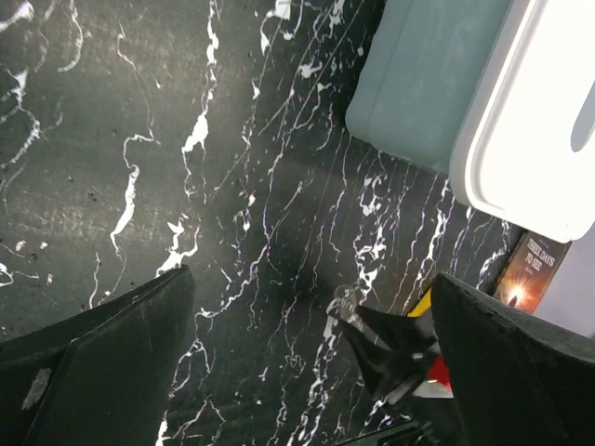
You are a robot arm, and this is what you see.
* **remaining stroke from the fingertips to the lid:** 15.0 centimeters.
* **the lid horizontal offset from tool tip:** 16.3 centimeters right.
